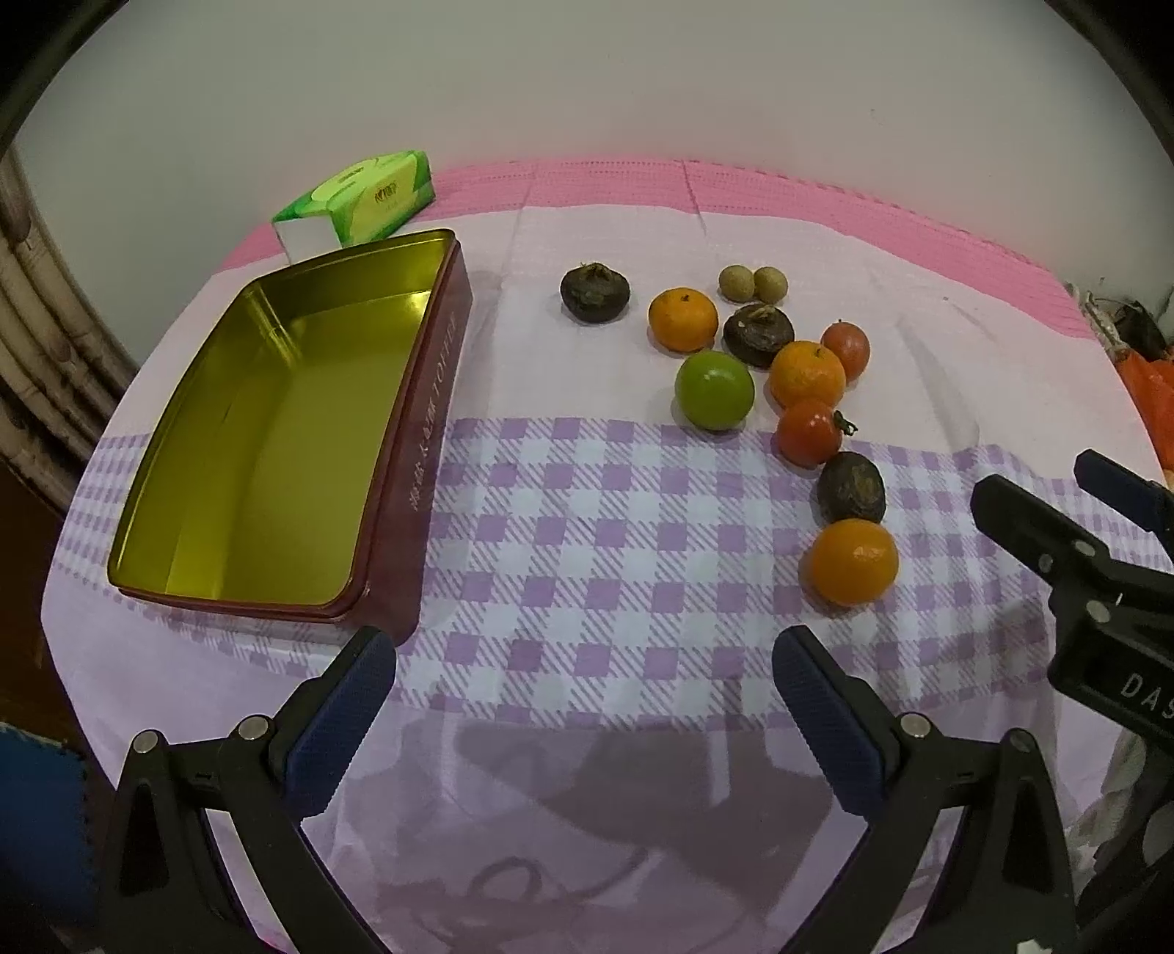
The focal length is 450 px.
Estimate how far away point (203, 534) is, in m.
0.187
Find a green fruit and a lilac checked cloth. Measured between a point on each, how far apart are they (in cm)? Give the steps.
Green fruit: at (715, 385), depth ≈ 19.3 cm
Lilac checked cloth: at (613, 571), depth ≈ 18.0 cm
Difference across the image ≈ 9.3 cm
Depth difference = 19.3 - 18.0 = 1.3 cm
Straight-line distance = sqrt(difference across the image^2 + depth difference^2) = sqrt(9.3^2 + 1.3^2) = 9.4 cm
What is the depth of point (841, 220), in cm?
34.2
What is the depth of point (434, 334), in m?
0.202
